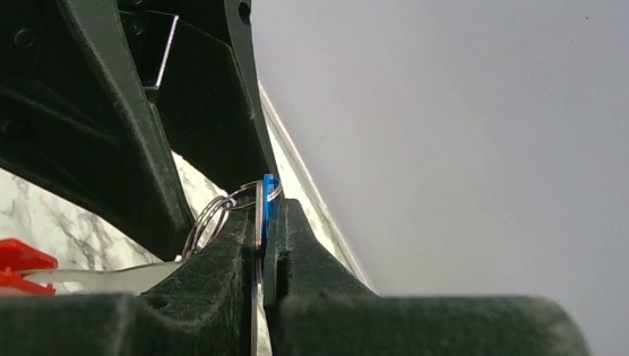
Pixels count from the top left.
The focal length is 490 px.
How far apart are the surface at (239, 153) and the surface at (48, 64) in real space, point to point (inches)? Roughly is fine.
3 in

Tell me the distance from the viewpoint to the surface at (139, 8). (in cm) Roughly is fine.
17 cm

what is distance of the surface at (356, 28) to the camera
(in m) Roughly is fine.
0.77 m

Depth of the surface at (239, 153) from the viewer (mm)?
177 mm

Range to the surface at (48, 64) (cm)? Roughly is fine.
15 cm

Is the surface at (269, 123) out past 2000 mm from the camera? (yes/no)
no

